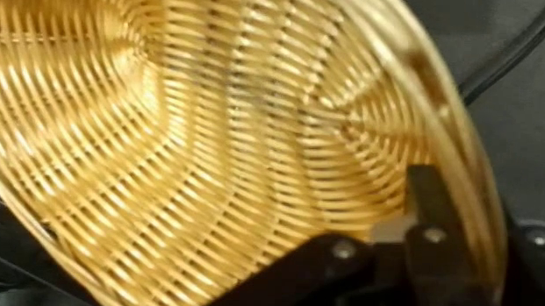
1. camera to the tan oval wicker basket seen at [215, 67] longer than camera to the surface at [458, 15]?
No
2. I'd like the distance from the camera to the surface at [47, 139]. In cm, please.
22.6cm
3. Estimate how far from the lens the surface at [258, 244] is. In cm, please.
23.0cm
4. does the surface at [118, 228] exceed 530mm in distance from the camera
No
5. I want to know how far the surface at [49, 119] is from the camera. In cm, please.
22.6cm
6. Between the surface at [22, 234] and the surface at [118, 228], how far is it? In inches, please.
13.8in
